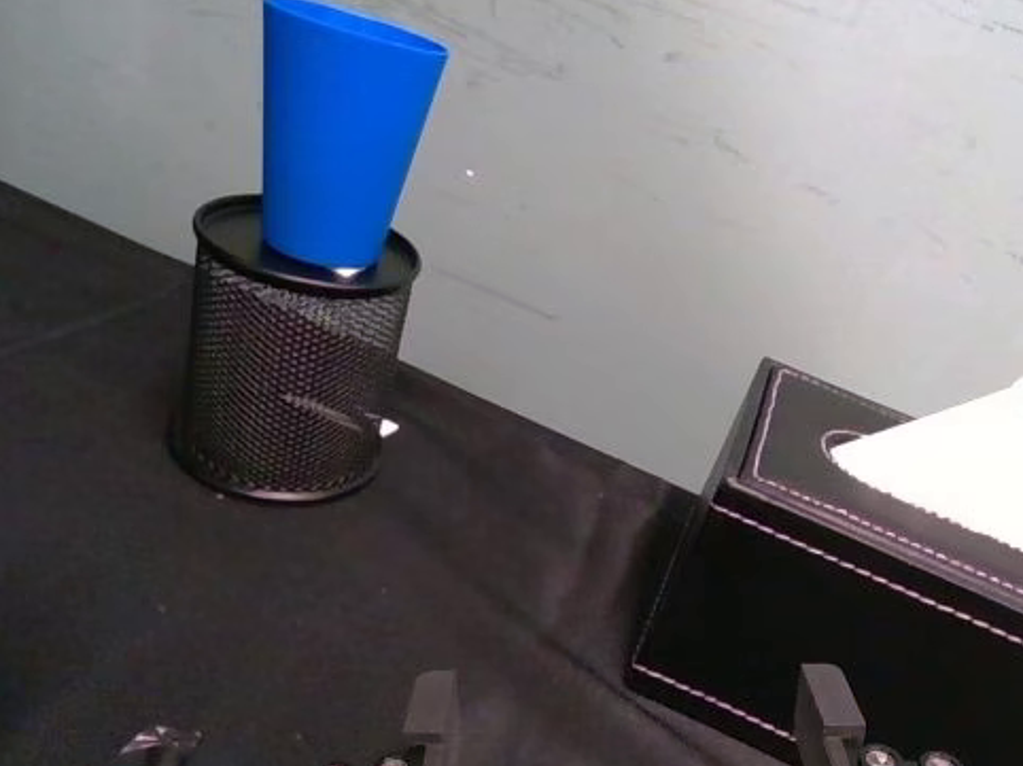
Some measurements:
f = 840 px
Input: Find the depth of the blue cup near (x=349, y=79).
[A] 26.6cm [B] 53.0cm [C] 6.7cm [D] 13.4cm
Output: A
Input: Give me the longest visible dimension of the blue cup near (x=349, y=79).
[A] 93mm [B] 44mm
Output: A
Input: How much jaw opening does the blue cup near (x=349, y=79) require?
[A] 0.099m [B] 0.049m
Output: B
